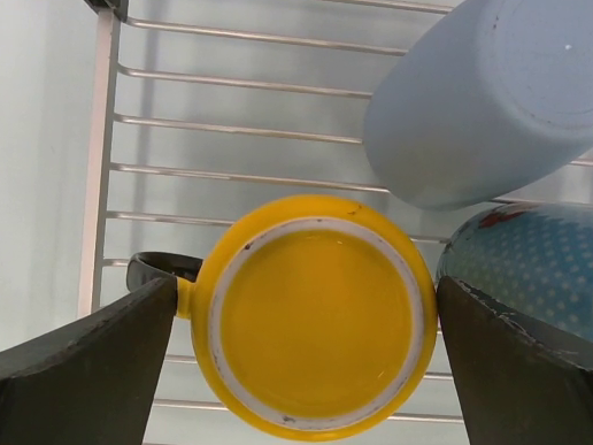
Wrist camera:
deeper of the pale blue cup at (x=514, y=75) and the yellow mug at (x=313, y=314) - the yellow mug
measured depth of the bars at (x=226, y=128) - 26.2 centimetres
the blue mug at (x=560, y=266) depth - 14.7 centimetres
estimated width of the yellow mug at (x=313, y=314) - 8.0 centimetres
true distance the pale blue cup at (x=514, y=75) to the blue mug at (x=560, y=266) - 6.5 centimetres
